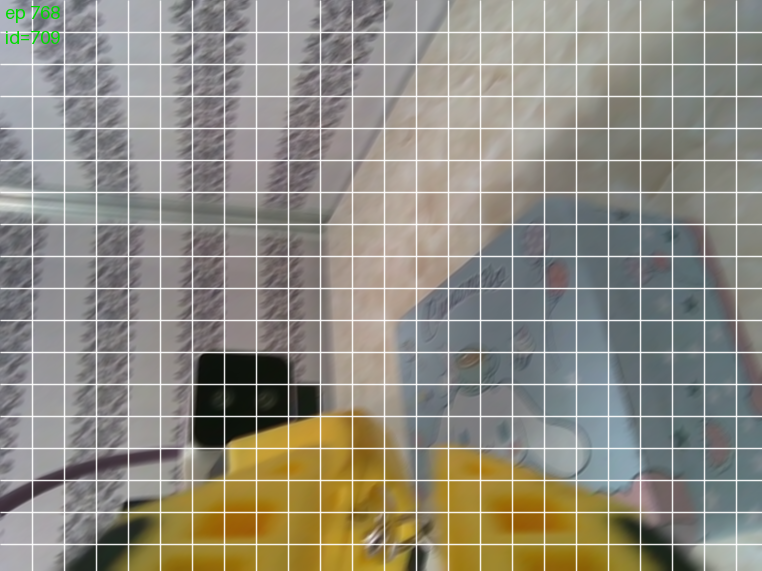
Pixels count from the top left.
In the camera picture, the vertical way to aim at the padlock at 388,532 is down.
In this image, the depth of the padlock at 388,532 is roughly 11 centimeters.
